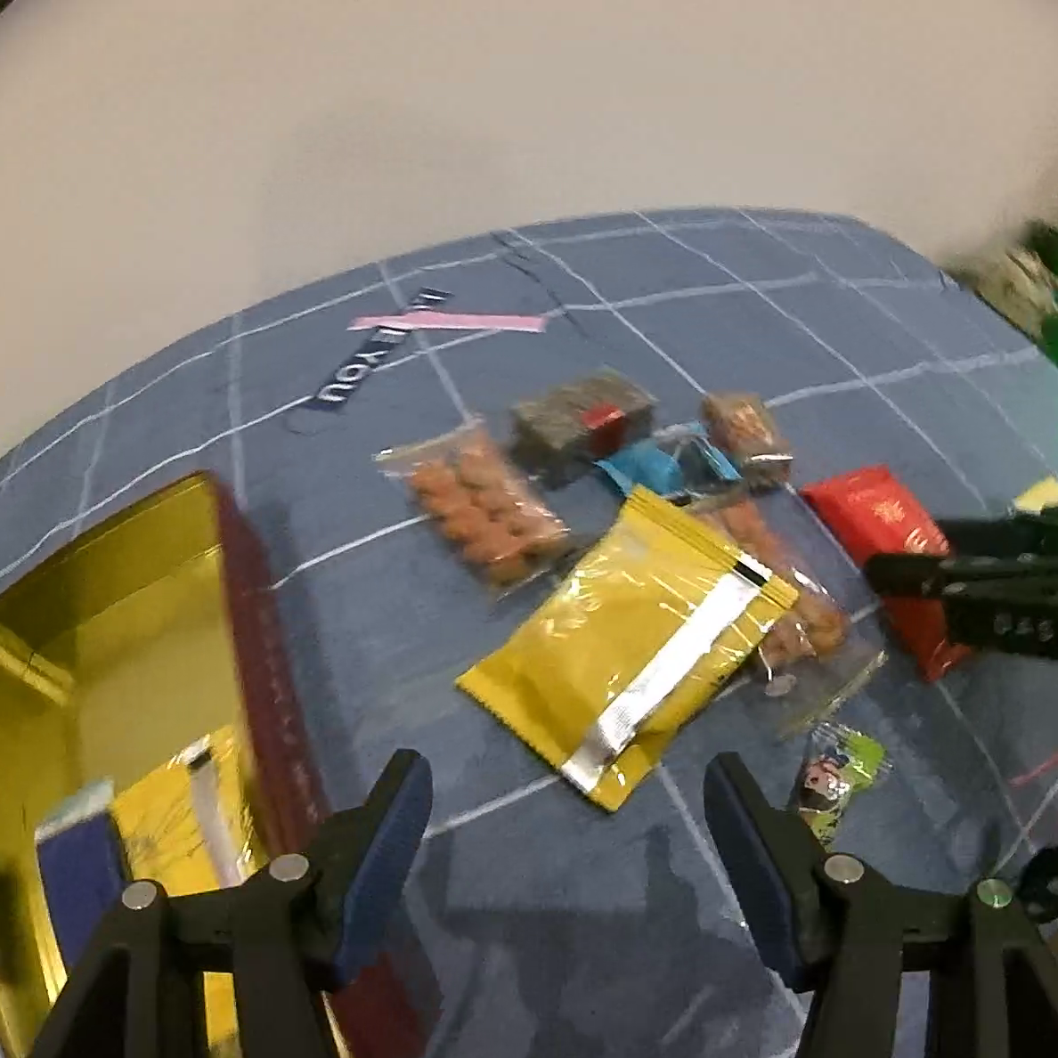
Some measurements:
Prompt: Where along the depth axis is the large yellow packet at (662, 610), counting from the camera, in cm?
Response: 18 cm.

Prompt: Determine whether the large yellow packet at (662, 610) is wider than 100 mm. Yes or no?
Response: No.

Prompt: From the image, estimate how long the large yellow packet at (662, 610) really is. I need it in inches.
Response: 4 in.

